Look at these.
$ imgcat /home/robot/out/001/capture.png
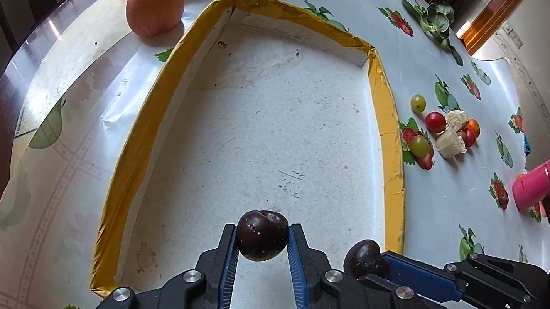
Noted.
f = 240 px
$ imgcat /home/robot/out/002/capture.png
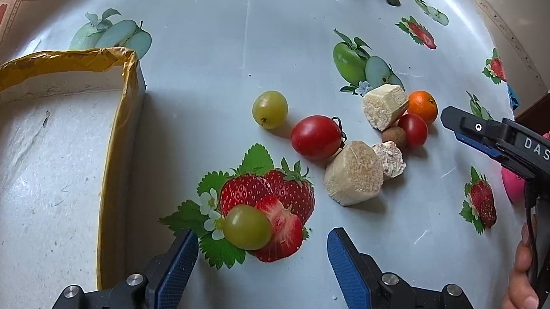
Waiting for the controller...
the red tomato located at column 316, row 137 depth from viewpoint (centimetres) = 14
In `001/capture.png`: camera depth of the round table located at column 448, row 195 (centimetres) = 23
